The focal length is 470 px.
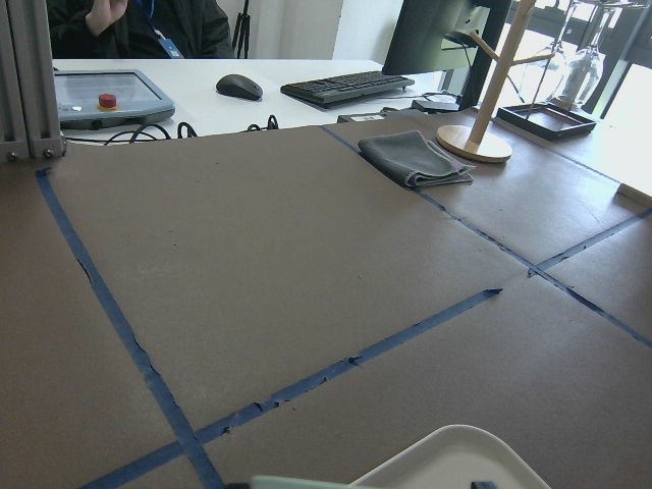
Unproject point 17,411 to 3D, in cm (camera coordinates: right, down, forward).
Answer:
(-17.7, 9.4, 27.0)

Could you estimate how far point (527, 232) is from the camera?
1.898 feet

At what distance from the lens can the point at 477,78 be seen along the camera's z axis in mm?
1080

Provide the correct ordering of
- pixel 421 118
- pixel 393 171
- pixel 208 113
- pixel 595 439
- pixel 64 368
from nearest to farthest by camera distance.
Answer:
pixel 64 368 → pixel 595 439 → pixel 393 171 → pixel 421 118 → pixel 208 113

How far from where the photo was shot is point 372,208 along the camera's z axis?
55.5 cm

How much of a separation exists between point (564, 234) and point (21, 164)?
2.046 ft

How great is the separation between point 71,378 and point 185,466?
0.313ft

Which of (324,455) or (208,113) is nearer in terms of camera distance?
(324,455)

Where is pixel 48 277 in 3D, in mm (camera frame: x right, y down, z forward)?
(-213, 23, 362)

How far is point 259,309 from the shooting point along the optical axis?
0.377 metres

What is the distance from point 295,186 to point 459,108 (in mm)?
733

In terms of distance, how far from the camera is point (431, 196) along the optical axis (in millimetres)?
610

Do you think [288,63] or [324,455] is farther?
[288,63]

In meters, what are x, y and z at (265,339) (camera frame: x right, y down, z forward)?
(-0.045, 0.069, 0.352)

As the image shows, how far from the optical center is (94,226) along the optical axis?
1.397 ft

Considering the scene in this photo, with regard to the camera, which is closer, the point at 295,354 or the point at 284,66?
the point at 295,354

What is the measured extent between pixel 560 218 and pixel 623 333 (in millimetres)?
223

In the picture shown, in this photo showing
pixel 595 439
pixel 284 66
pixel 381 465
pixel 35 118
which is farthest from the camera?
pixel 284 66

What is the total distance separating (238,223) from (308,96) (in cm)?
71.4

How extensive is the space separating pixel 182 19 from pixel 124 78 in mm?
592

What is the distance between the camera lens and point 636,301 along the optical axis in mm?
495

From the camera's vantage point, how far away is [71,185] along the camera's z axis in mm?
472

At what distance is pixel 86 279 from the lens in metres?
0.369
